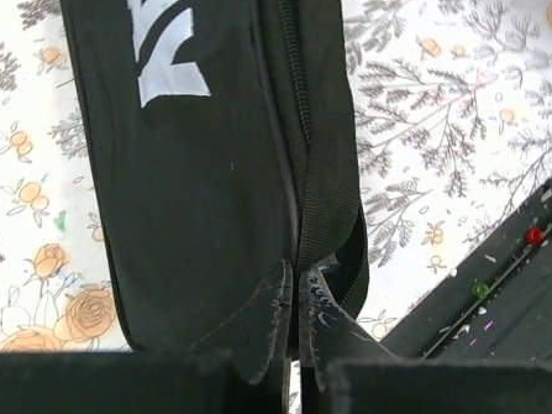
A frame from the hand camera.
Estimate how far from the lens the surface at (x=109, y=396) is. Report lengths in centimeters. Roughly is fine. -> 3 centimeters
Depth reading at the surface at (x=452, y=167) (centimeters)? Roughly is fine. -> 29 centimeters
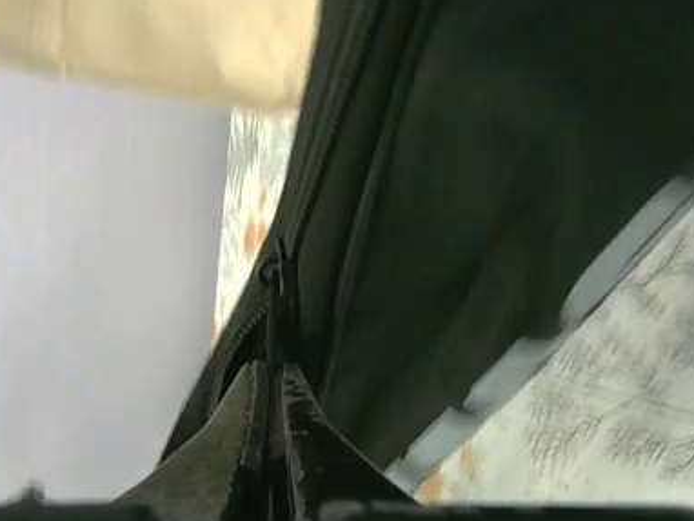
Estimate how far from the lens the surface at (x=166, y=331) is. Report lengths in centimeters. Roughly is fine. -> 89 centimeters
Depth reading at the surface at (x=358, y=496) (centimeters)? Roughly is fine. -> 8 centimeters
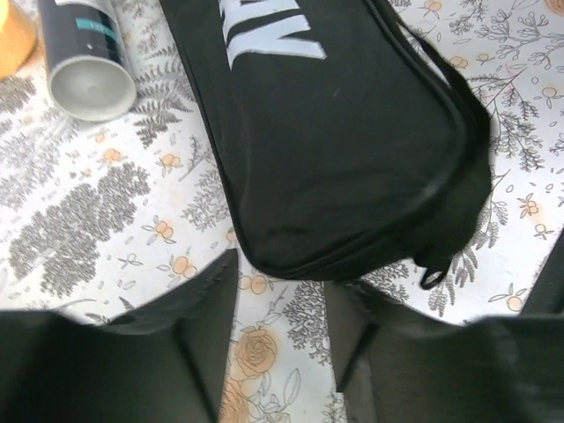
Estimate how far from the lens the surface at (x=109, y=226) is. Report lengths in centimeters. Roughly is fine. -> 27 centimeters
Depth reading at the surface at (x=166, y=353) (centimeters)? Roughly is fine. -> 6 centimeters
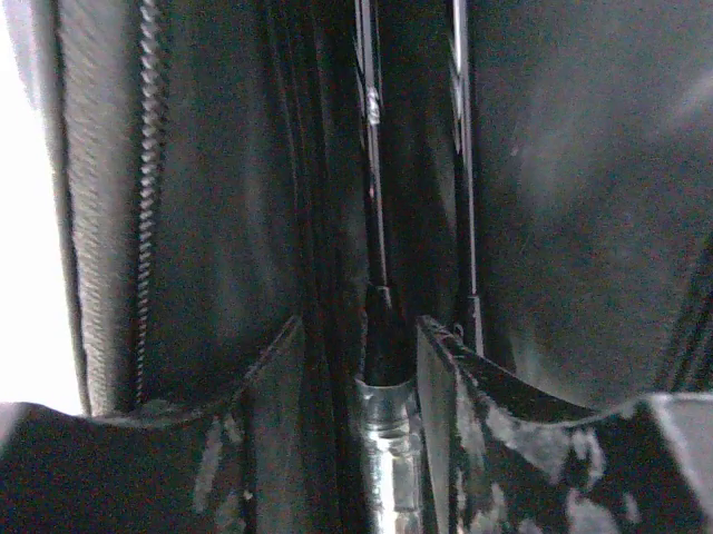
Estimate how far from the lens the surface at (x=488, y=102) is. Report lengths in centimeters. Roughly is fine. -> 12 centimeters
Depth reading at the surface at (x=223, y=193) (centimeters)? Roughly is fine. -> 11 centimeters
